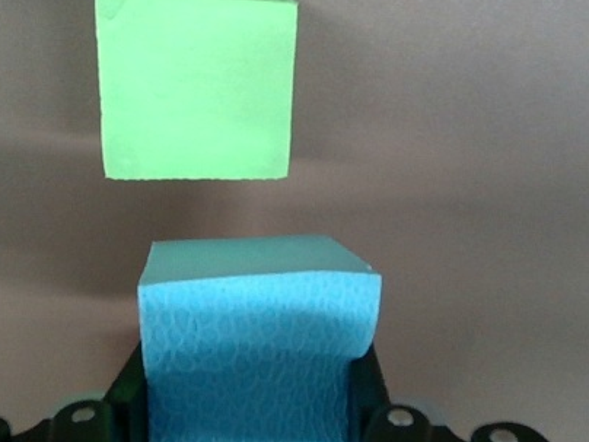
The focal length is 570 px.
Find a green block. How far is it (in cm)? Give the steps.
Pixel: (194, 50)
Endpoints: (99, 77), (292, 77)
Size in pixels = 292 - 99 = 193 px
True size: about 5.8 cm
Distance = focal length * true size / size in pixels = 570 * 5.8 / 193 = 17.1 cm
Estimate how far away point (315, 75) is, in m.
0.240
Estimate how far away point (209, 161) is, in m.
0.183
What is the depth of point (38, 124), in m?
0.227
